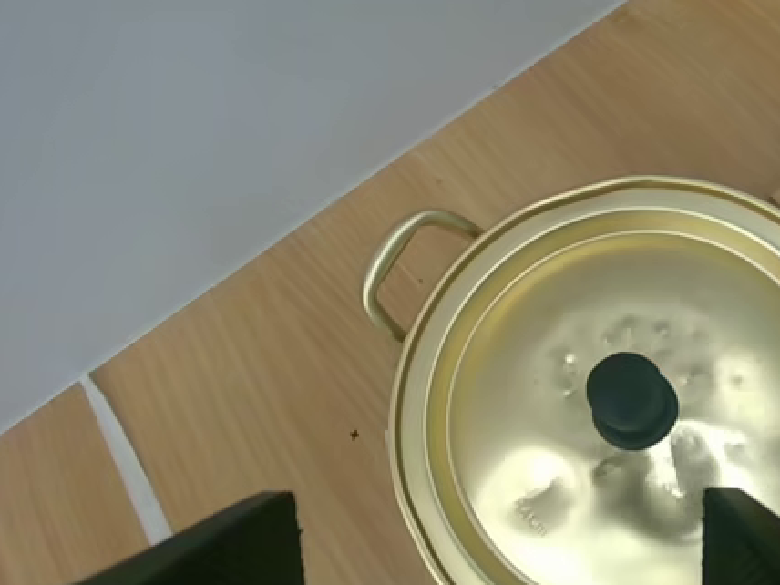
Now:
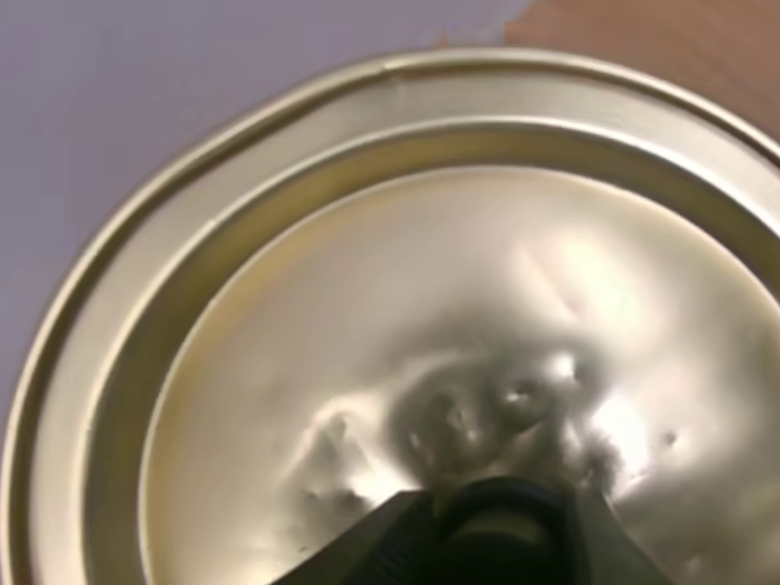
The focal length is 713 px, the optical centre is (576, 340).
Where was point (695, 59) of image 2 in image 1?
[779, 49]
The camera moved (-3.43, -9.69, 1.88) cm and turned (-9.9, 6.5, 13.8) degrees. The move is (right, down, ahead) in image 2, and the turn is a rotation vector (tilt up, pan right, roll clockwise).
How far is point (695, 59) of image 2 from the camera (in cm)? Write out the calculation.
Match in image 1: (779, 49)
Lens distortion: small
Corrected for the turn = (779, 49) rotated by (9.9, -6.5, -13.8) degrees = (614, -133)
Shift in y = -133 - 59 = -192 px
Pixels from centre = -133 - 340 = -473 px
Depth = (focal length * move down - pixels from centre * move ahead) / shift = (713 * (-9.69) - (-473) * 1.88) / (-192) = (-6908.97 - (-889.24)) / (-192) = -6019.73 / (-192) = 31.4 cm
